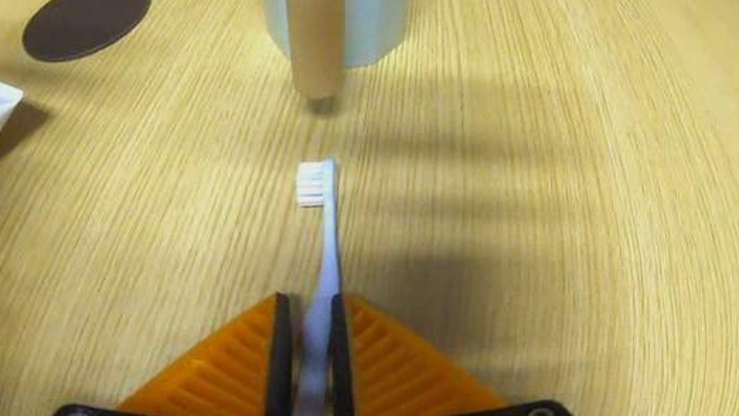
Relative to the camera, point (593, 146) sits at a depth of 22 centimeters.
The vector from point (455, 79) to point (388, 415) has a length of 19 centimeters.
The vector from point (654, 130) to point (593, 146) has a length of 5 centimeters.
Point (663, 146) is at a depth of 22 centimeters.
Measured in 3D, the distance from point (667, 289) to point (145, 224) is 24 centimeters.
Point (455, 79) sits 23 centimeters from the camera.
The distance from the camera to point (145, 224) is 18 centimeters.
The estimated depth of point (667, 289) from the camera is 18 centimeters.
